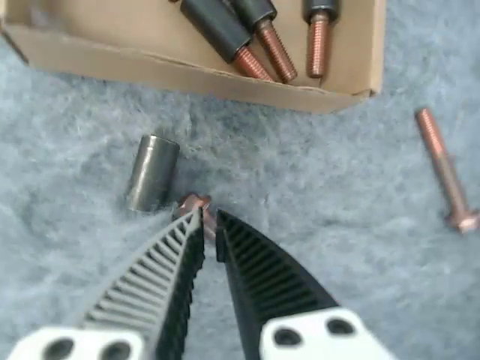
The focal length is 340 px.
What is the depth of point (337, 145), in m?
0.175
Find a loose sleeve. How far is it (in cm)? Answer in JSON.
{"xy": [151, 172], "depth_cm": 13.8}
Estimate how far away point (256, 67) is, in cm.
15.8
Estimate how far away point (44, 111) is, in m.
0.139
